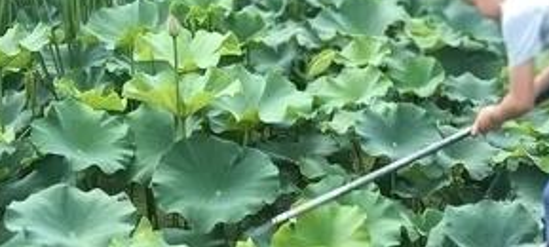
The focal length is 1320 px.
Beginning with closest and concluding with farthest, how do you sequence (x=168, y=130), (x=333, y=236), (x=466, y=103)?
(x=333, y=236) → (x=168, y=130) → (x=466, y=103)

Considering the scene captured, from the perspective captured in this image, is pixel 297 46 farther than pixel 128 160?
Yes

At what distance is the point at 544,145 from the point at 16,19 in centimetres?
161

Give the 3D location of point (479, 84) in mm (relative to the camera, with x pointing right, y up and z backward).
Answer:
(647, 123, -4146)

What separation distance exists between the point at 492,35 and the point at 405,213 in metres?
2.49

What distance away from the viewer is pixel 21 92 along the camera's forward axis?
144 inches

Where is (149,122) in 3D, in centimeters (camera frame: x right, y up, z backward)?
(-29, 0, -313)

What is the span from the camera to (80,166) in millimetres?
2953

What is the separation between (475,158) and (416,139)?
0.16 meters

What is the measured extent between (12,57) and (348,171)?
0.94 meters

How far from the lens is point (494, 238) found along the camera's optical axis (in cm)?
283

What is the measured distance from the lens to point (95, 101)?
10.4 feet

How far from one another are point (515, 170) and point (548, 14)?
49.0 inches

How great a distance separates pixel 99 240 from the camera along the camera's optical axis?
2.51 metres

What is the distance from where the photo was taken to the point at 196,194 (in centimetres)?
289

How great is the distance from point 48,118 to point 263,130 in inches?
25.2

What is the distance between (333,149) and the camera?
3.41 meters

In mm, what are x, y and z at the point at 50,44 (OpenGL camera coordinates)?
(-647, 227, -3895)

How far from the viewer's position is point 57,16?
4182mm

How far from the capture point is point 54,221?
2.55 metres

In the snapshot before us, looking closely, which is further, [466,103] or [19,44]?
[466,103]

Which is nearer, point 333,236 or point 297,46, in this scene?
point 333,236

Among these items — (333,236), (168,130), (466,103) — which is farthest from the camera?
(466,103)
